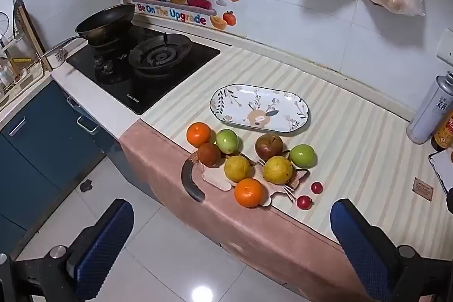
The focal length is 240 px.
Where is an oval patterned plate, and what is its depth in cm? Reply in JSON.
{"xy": [258, 108], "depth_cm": 68.1}
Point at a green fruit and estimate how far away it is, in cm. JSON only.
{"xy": [302, 154], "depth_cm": 53.6}
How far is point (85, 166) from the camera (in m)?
1.398
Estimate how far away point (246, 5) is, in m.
0.757
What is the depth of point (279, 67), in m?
0.815
